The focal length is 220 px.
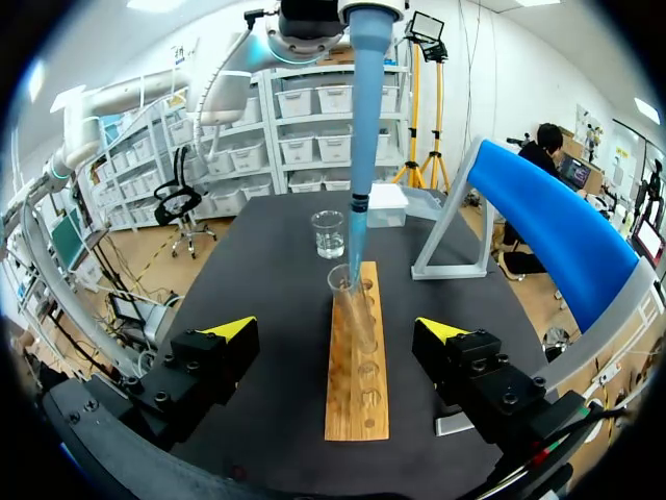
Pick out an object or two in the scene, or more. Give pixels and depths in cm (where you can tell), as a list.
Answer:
- beaker (328, 230)
- clear test tube (346, 293)
- white box (388, 204): 51.2 cm
- pipette (370, 94): 6.4 cm
- wooden rack (359, 385): 18.0 cm

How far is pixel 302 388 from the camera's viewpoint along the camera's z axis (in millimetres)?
251

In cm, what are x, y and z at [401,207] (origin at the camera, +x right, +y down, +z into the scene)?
(15.5, -8.6, 51.3)

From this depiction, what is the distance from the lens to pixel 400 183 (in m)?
1.978

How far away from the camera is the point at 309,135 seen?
176.2 centimetres

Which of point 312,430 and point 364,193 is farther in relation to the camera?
point 312,430

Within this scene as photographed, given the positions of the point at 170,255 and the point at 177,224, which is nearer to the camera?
the point at 170,255

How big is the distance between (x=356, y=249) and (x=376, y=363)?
14.9cm

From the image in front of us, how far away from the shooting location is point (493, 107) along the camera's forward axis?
1.711 m

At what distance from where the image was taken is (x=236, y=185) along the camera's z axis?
2.058 metres

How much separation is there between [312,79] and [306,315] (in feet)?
7.001

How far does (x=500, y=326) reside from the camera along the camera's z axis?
0.282 m

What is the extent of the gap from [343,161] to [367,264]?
1617 mm

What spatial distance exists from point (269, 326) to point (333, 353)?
0.123m

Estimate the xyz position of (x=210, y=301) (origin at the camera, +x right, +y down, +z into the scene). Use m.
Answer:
(-0.254, 0.116, 0.377)

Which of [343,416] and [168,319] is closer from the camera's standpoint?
[343,416]

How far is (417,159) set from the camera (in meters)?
2.156

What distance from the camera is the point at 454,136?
6.545 feet
